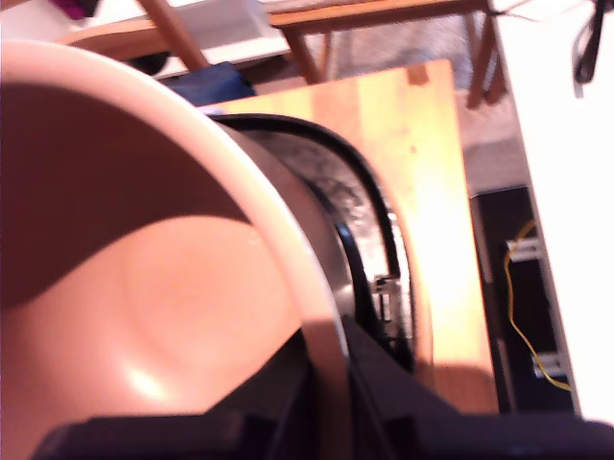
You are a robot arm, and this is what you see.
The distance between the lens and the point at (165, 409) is seventeen centimetres.
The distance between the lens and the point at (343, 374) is ten centimetres.
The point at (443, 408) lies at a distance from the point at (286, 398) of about three centimetres.
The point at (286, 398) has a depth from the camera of nine centimetres.
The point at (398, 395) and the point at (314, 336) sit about two centimetres from each other.
